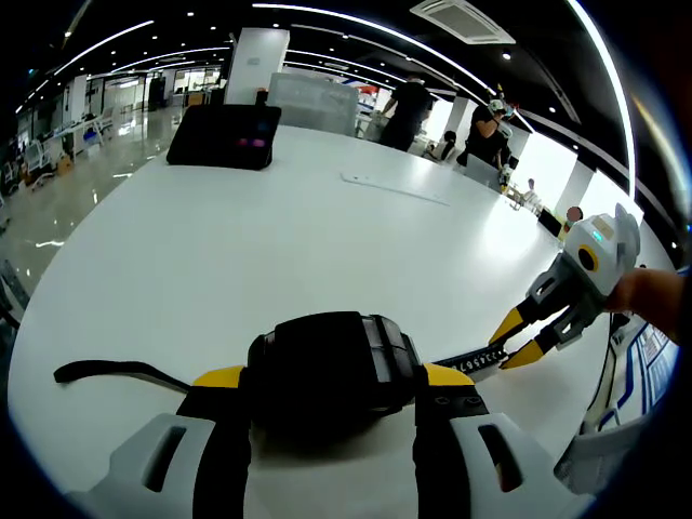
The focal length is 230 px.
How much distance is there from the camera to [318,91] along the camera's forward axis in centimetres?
93.3

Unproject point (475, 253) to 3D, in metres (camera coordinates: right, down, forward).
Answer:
(0.259, -0.018, 0.385)

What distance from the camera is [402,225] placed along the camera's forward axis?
0.378 meters

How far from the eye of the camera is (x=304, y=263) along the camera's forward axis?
0.805 ft

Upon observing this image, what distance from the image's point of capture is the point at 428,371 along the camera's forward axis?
9.3 centimetres

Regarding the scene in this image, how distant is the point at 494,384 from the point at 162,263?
372mm

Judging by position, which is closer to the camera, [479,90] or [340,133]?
[340,133]

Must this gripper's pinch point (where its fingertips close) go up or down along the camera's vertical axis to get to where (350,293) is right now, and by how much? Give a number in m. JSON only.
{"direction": "up", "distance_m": 0.027}

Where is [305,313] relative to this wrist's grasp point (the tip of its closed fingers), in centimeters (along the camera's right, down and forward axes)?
(-3.4, -1.4, 8.2)

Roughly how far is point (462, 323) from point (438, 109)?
6873 mm

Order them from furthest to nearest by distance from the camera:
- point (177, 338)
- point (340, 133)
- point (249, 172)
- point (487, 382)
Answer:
point (340, 133)
point (249, 172)
point (487, 382)
point (177, 338)

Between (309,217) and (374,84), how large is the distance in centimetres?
670.1

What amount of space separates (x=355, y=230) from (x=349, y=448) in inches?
10.49

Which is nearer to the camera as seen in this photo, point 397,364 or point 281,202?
point 397,364

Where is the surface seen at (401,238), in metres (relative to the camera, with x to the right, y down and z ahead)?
(0.094, -0.037, 0.342)

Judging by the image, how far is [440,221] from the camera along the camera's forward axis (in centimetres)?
45.2

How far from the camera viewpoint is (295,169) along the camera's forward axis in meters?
0.457

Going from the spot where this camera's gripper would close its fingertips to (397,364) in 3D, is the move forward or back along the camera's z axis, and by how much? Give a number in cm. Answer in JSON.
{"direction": "back", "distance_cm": 3.0}

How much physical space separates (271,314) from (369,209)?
269 mm

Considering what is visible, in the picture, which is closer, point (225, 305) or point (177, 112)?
point (225, 305)

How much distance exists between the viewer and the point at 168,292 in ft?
0.548

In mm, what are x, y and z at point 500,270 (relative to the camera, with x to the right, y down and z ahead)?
(312, 16, 368)

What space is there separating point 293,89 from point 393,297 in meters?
1.153

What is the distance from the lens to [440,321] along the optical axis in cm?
23.0

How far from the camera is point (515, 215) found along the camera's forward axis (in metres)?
0.901

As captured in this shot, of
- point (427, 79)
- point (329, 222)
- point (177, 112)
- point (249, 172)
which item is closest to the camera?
point (329, 222)

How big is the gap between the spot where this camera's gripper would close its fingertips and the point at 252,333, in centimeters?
9.0
